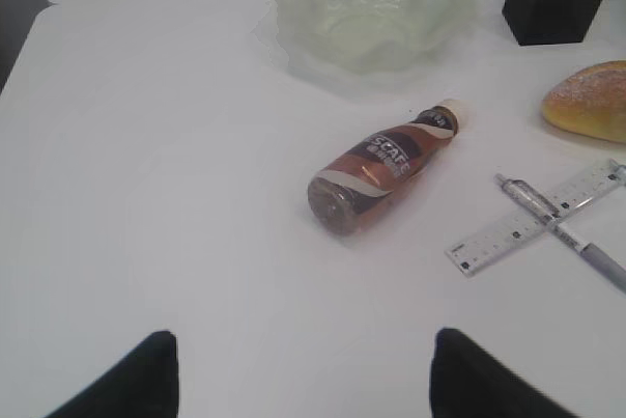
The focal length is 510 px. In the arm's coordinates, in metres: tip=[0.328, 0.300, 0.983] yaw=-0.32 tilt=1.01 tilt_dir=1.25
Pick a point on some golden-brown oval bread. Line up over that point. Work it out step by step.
Golden-brown oval bread: pixel (586, 104)
Going straight down, the gripper lands: below the image
Offset right in the image ≈ 0.248 m
Offset up in the image ≈ 0.314 m
Image right, in the arm's axes = (cos(yaw), sin(yaw)) = (cos(-0.32), sin(-0.32)) = (0.949, -0.315)
Image up, in the arm's axes = (-sin(yaw), cos(yaw)) = (0.315, 0.949)
Move = offset right × image right + offset up × image up = 0.248 × (0.949, -0.315) + 0.314 × (0.315, 0.949) = (0.334, 0.220) m
New position = tip + move = (0.328, 0.300) + (0.334, 0.220) = (0.662, 0.520) m
Distance to move = √(0.334² + 0.220²) = 0.400 m
Lined up before the move (within 0.02 m)? 0.400 ≥ 0.02, so no
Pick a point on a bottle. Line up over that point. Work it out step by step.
Bottle: pixel (364, 182)
Going straight down, the gripper lands: below the image
Offset right in the image ≈ 0.047 m
Offset up in the image ≈ 0.214 m
Image right, in the arm's axes = (cos(yaw), sin(yaw)) = (cos(-0.32), sin(-0.32)) = (0.949, -0.315)
Image up, in the arm's axes = (-sin(yaw), cos(yaw)) = (0.315, 0.949)
Move = offset right × image right + offset up × image up = 0.047 × (0.949, -0.315) + 0.214 × (0.315, 0.949) = (0.112, 0.188) m
New position = tip + move = (0.328, 0.300) + (0.112, 0.188) = (0.440, 0.488) m
Distance to move = √(0.112² + 0.188²) = 0.219 m
Lined up before the move (within 0.02 m)? 0.219 ≥ 0.02, so no
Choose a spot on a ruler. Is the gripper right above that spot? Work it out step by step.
Ruler: pixel (482, 249)
Going straight down, the gripper lands: below the image
Offset right in the image ≈ 0.146 m
Offset up in the image ≈ 0.189 m
Image right, in the arm's axes = (cos(yaw), sin(yaw)) = (cos(-0.32), sin(-0.32)) = (0.949, -0.315)
Image up, in the arm's axes = (-sin(yaw), cos(yaw)) = (0.315, 0.949)
Move = offset right × image right + offset up × image up = 0.146 × (0.949, -0.315) + 0.189 × (0.315, 0.949) = (0.198, 0.133) m
New position = tip + move = (0.328, 0.300) + (0.198, 0.133) = (0.526, 0.433) m
Distance to move = √(0.198² + 0.133²) = 0.239 m
Lined up (within 0.02 m)? 0.239 ≥ 0.02, so no
